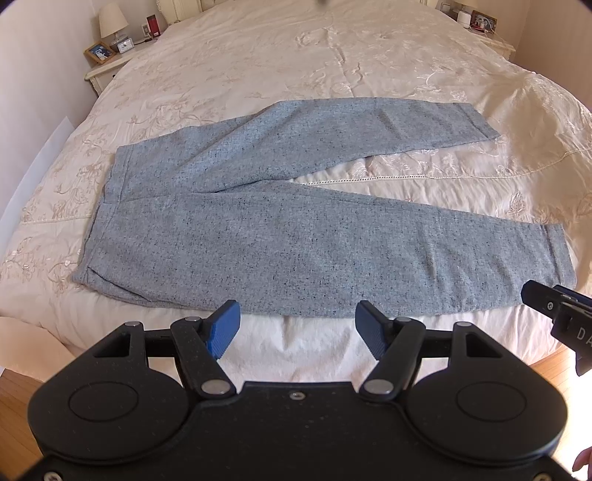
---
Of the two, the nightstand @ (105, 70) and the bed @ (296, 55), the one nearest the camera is the bed.
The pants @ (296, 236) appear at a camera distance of 42.3 cm.
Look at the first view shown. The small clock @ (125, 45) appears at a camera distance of 128.8 cm.
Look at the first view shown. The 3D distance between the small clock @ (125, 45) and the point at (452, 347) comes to 227.2 cm.
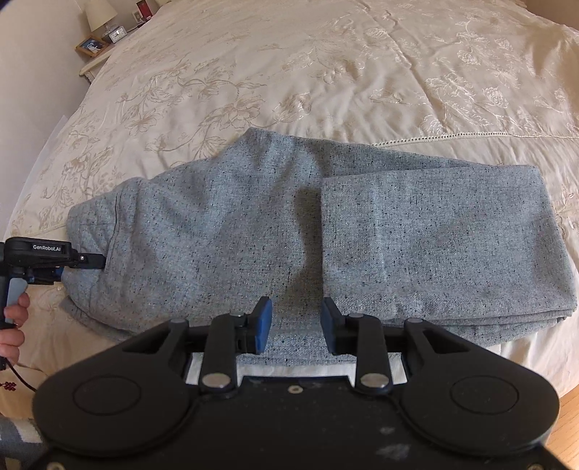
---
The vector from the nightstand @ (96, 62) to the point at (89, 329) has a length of 186.7 cm.
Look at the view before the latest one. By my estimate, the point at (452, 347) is 7.5 cm from the camera.
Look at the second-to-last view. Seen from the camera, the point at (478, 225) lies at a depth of 41.0 cm.
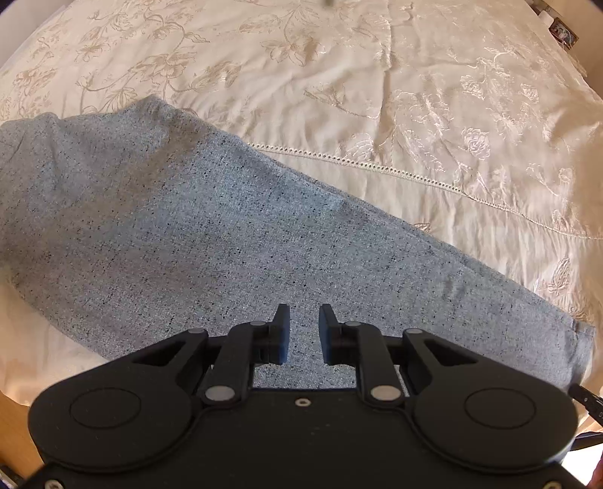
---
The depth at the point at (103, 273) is 21.6 cm.
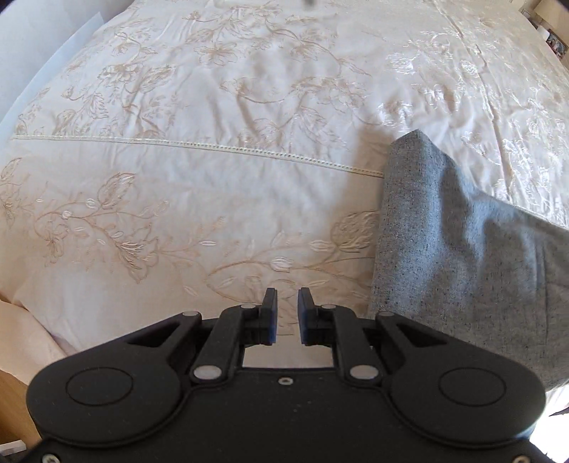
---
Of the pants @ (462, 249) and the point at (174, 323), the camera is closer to the point at (174, 323).
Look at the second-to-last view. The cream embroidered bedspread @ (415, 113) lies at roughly 30.7 cm from the camera.
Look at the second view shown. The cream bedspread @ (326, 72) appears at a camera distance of 37.3 cm.
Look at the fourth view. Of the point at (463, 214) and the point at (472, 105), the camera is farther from the point at (472, 105).
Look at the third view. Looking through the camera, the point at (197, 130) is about 26.1 cm away.
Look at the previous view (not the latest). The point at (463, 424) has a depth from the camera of 4.5 cm.
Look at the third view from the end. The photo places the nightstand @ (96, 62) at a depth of 110.8 cm.
